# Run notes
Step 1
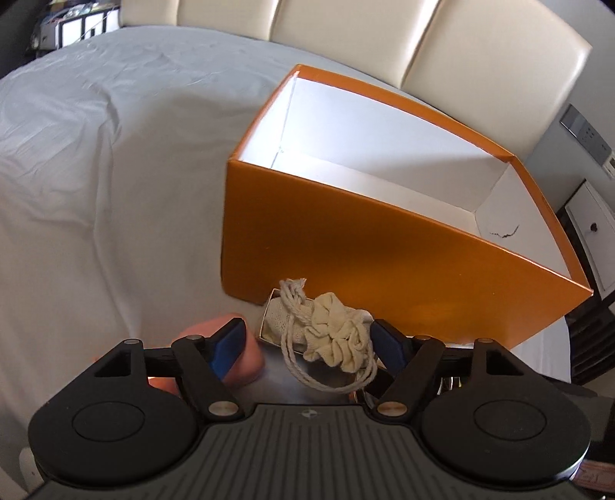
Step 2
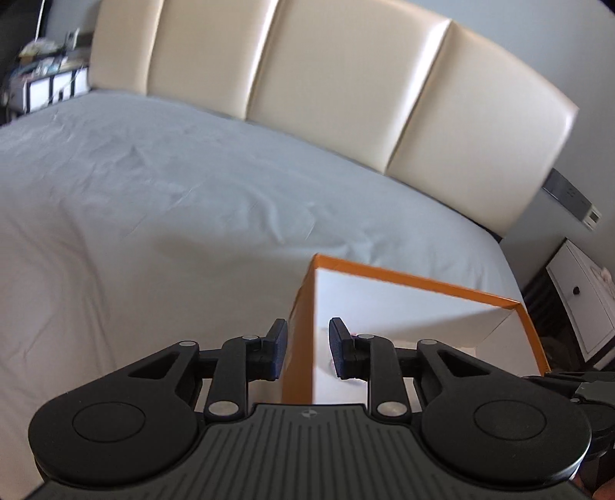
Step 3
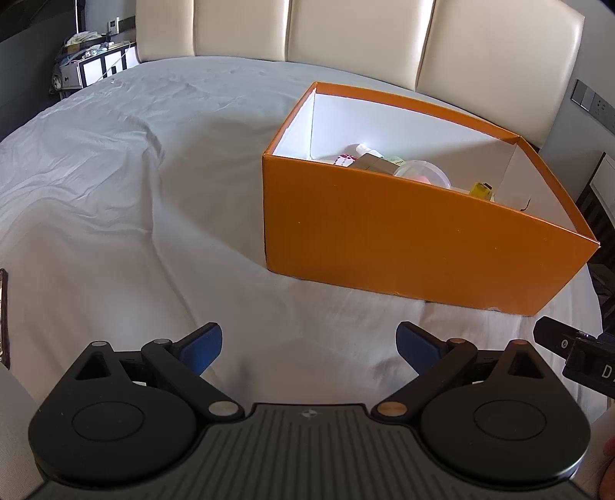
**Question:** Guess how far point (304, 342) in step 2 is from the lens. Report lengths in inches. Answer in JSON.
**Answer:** {"estimate_in": 7.8}

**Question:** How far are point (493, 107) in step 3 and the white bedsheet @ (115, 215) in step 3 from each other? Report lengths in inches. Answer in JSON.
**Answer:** {"estimate_in": 38.1}

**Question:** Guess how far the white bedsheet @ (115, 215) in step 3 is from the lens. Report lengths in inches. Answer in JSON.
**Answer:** {"estimate_in": 11.3}

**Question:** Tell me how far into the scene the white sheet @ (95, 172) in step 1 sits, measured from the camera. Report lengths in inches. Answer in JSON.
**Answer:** {"estimate_in": 9.5}

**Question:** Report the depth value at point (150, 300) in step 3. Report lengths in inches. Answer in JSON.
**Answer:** {"estimate_in": 8.7}

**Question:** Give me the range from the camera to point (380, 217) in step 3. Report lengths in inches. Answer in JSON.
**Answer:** {"estimate_in": 7.4}

